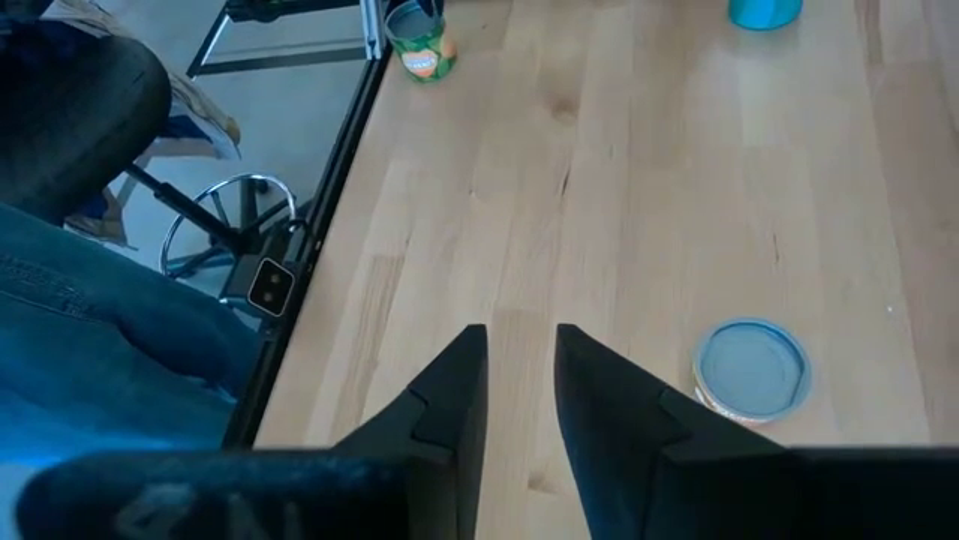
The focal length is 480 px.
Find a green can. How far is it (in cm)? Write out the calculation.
Pixel: (424, 47)
Endpoints: (397, 53), (444, 29)
Size in pixels = √((444 - 397)² + (53 - 29)²) = 53 px
Physical size ≈ 5.6 cm
Depth = focal length · physical size / size in pixels = 480 · 5.6 / 53 = 50.7 cm
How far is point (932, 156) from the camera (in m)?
0.355
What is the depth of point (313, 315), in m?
0.451
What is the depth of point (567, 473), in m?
0.330
